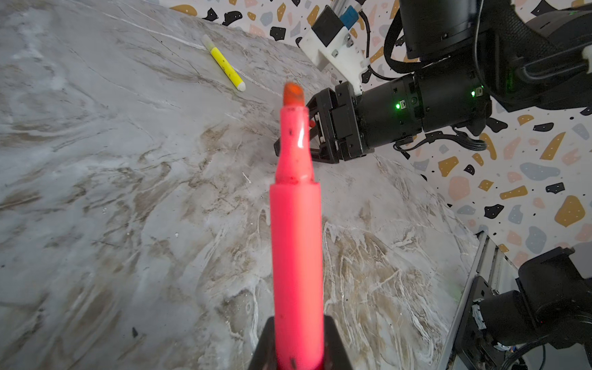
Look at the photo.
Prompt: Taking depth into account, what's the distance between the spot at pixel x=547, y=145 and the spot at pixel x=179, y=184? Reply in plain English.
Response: About 0.717m.

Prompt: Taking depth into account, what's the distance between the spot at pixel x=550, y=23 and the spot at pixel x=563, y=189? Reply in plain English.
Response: About 0.513m.

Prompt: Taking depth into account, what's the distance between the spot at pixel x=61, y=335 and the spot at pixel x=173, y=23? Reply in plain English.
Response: About 0.481m.

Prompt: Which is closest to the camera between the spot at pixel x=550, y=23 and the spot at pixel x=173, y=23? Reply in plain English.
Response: The spot at pixel x=550, y=23 is in front.

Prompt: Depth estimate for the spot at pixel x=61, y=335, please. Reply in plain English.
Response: The spot at pixel x=61, y=335 sits about 0.145m away.

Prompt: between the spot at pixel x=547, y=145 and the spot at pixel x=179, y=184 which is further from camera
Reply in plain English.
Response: Looks like the spot at pixel x=547, y=145.

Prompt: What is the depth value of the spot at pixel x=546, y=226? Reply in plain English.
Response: It's 0.501m away.

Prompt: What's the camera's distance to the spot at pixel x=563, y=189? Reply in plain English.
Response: It's about 0.477m away.

